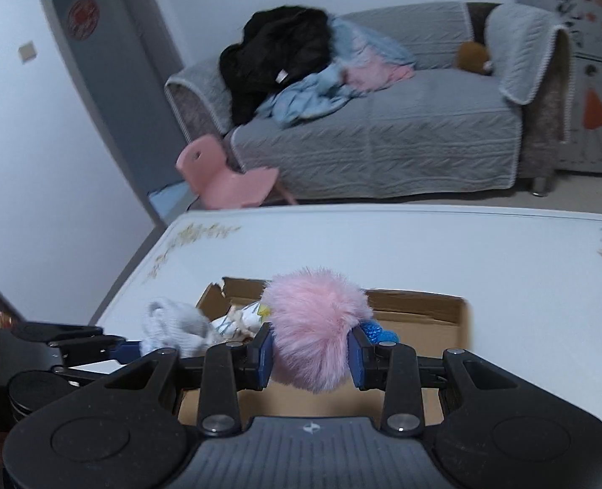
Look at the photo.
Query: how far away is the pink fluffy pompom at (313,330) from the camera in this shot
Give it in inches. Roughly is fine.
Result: approximately 5 in
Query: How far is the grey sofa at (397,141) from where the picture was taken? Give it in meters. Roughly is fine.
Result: approximately 1.00 m
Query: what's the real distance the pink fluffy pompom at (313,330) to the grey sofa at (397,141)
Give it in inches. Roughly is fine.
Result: approximately 40 in
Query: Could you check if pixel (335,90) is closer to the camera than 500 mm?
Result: nope
